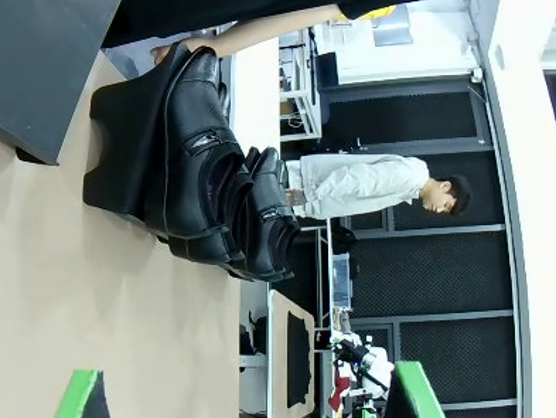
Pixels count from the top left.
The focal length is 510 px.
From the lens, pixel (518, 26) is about 4417 millimetres away.
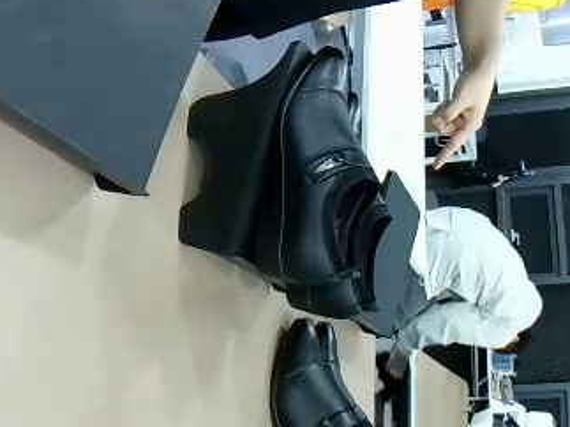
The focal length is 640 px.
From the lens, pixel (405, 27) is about 1850 millimetres away.
